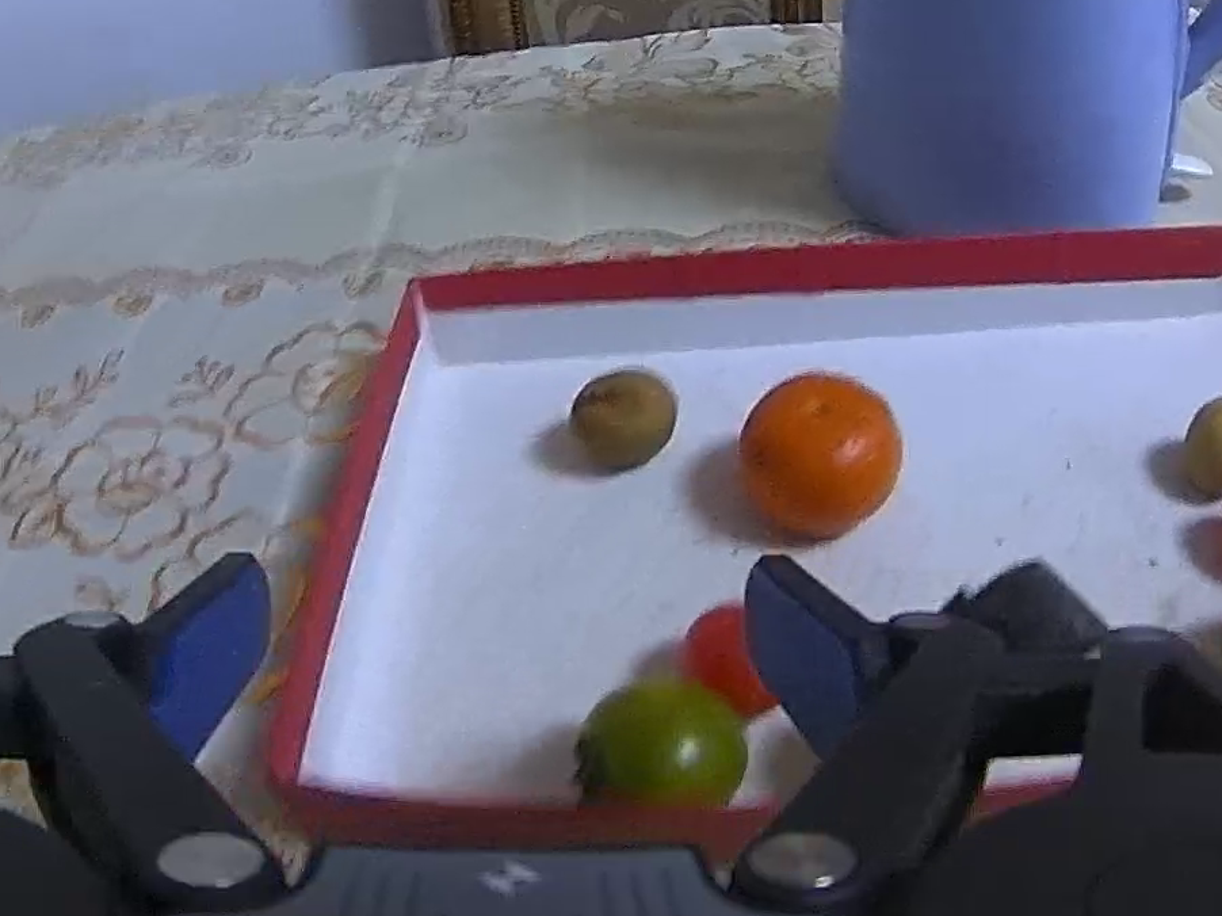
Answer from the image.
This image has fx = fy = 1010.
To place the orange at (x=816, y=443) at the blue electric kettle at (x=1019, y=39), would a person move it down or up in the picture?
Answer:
Up
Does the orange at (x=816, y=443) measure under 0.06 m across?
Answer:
Yes
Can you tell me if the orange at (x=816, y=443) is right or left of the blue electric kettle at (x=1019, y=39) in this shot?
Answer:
Left
